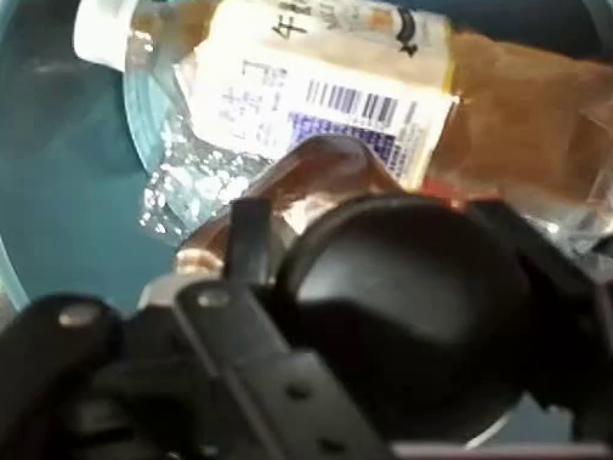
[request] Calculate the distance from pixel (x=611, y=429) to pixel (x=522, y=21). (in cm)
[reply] 26.9 centimeters
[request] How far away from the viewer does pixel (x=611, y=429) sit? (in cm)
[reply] 10.0 centimeters
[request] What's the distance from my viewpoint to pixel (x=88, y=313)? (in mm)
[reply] 116 millimeters
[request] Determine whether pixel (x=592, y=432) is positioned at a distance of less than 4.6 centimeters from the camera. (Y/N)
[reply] N
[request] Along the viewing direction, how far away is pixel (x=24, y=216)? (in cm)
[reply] 32.5 centimeters
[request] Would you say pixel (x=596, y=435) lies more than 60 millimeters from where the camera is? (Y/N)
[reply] Y
